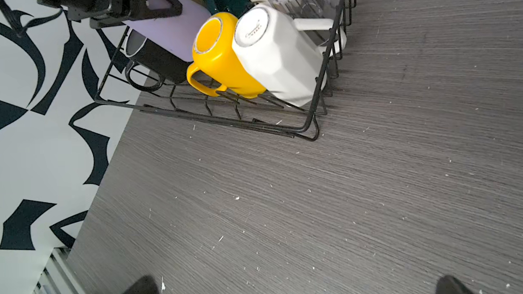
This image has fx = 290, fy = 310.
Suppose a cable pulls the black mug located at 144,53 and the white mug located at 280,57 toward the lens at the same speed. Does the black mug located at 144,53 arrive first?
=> no
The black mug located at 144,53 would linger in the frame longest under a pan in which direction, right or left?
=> left
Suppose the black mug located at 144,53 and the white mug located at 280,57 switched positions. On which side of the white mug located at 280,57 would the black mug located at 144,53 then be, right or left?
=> right
